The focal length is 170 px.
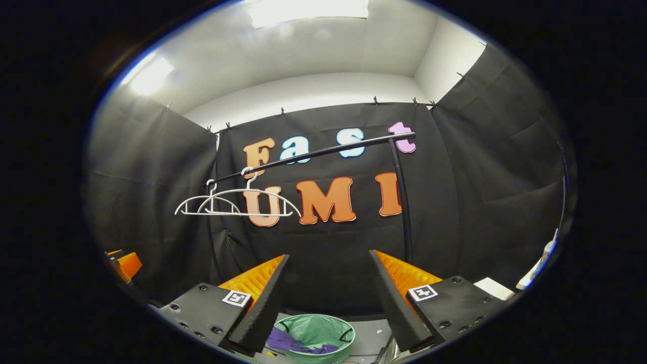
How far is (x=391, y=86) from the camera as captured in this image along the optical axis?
175.8cm

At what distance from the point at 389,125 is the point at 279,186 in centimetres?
97.9

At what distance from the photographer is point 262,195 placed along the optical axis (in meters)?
1.16

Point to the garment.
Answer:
(293, 344)

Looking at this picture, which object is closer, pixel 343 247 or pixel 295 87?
pixel 343 247

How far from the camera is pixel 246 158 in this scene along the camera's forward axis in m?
1.25

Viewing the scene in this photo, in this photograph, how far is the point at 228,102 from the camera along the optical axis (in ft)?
6.70

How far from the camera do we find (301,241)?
104.6 centimetres

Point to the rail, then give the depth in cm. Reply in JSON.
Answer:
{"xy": [323, 150], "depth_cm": 45.0}

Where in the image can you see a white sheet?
(493,288)

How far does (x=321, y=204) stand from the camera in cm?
105.7

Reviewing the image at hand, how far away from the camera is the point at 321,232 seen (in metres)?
1.04

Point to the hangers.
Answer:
[237, 202]

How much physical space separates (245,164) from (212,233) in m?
0.73

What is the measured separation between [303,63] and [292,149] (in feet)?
5.88

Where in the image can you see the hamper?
(315, 331)

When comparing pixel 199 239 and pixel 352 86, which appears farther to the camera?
pixel 352 86

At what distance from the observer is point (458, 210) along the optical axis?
2.886 ft

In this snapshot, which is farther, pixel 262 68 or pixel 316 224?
pixel 262 68

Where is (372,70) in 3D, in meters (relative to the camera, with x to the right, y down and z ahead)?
(0.730, -2.018, 1.822)

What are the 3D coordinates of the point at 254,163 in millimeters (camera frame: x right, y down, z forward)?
(-575, -210, 1223)

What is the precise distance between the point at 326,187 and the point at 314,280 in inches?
29.52
